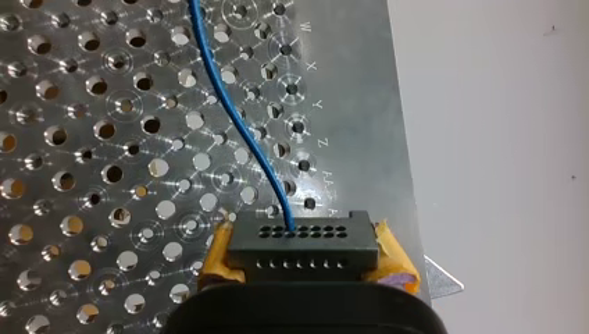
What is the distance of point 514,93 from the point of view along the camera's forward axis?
12.37 inches

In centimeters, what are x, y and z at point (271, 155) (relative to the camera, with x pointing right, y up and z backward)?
(-1.3, 1.2, -21.1)

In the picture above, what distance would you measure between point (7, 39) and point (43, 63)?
0.056 ft

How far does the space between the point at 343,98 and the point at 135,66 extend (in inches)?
4.09

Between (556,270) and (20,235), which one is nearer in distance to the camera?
(20,235)

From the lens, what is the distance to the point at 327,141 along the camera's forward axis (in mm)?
220

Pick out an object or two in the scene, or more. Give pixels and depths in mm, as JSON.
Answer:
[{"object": "black connector", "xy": [303, 242], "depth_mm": 116}]

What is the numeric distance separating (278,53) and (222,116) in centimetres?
4.3

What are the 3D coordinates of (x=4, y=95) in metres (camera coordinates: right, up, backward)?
(-0.126, 0.036, -0.181)

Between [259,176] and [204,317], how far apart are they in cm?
13.6

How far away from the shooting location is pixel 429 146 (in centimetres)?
29.2

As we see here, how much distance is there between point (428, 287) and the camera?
253 mm

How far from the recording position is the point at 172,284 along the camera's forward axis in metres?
0.197

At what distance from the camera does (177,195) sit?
0.198 meters

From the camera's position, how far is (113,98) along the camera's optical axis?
0.625ft

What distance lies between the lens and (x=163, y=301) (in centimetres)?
19.6

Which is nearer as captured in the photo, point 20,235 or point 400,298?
point 400,298

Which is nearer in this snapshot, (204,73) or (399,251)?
(399,251)
